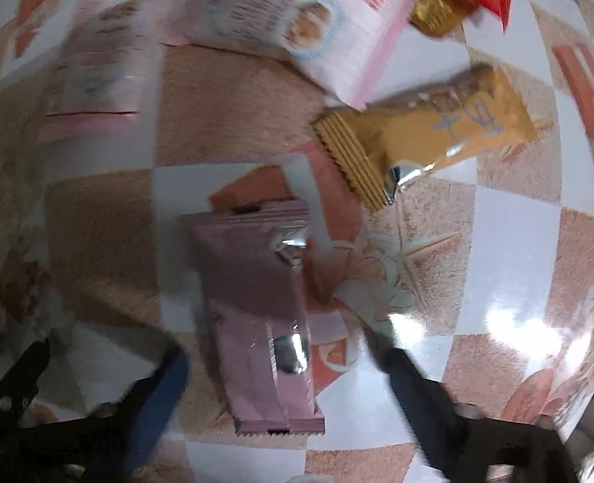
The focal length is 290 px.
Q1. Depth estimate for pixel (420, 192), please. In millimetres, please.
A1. approx. 116 millimeters

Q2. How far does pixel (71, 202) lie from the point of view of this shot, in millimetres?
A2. approx. 119 millimeters

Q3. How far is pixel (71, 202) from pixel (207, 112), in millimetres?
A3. approx. 86 millimeters

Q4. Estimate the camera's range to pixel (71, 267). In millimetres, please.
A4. approx. 123 millimeters

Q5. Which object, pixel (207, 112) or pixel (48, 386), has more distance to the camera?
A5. pixel (48, 386)

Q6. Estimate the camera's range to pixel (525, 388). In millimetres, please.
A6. approx. 130 millimeters

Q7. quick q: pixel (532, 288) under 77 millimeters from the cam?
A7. no

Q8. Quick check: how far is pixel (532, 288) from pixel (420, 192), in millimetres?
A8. approx. 90 millimeters

